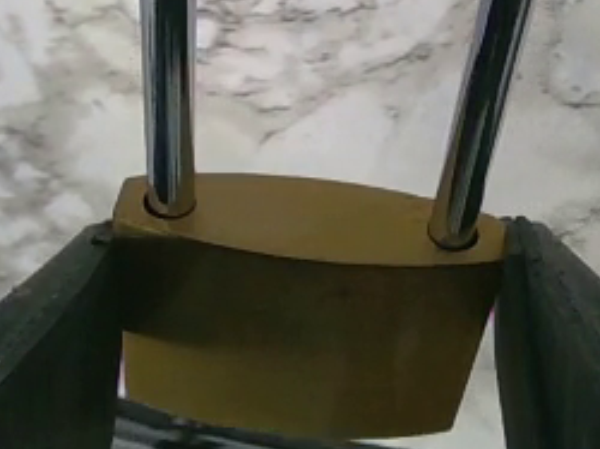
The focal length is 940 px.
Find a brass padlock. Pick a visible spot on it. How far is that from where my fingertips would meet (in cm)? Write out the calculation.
Where the fingertips would meet: at (330, 250), depth ≈ 14.9 cm
Brass padlock: at (298, 303), depth ≈ 13.5 cm
Ahead = object depth − fingertip depth = 13.5 − 14.9 = -1.4 cm
Right of the fingertips ≈ -0.4 cm
Down from the fingertips ≈ 0.6 cm
Straight-line distance = √(ahead² + right² + down²) = √((-1.4)² + (-0.4)² + 0.6²) = 1.6 cm
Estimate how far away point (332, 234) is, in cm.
13.8
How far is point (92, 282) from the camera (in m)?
0.120
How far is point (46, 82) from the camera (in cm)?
48.0
